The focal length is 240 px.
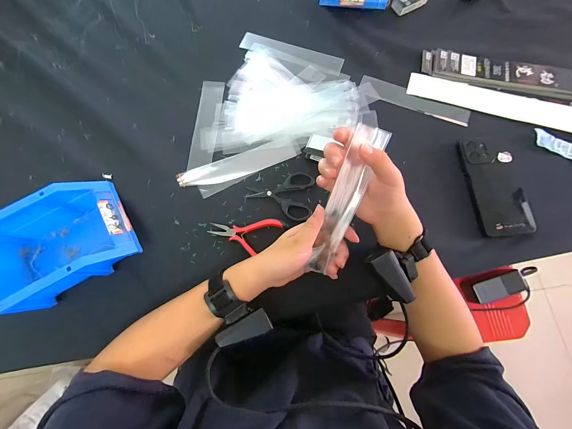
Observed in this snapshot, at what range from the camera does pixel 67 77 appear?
1.488 ft

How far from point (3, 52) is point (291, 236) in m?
0.661

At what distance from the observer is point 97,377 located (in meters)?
0.266

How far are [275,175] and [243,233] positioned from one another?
11.1 cm

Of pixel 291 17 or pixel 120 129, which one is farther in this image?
pixel 291 17

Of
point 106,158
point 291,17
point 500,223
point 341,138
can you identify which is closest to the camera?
point 341,138

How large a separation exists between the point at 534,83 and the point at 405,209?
0.399 metres

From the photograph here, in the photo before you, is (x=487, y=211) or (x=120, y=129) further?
(x=120, y=129)

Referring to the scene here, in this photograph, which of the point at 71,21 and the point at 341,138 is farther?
the point at 71,21

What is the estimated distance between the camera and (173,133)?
0.434 metres

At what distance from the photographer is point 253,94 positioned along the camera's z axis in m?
0.444

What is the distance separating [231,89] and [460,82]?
0.418m

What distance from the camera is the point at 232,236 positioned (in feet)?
1.244

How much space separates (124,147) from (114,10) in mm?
317

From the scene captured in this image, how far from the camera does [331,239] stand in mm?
335

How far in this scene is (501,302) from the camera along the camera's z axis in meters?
0.633

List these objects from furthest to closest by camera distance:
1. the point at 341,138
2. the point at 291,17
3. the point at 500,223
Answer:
the point at 291,17 > the point at 500,223 > the point at 341,138

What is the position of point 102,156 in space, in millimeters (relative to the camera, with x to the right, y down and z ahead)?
(-319, -102, 425)

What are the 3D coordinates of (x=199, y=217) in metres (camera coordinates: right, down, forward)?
(-0.138, 0.005, 0.393)

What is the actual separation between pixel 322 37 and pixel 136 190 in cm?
45.0

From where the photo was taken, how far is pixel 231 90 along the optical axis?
44.9 centimetres

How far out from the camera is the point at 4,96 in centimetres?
44.2

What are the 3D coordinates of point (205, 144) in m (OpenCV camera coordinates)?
(-0.141, -0.122, 0.425)
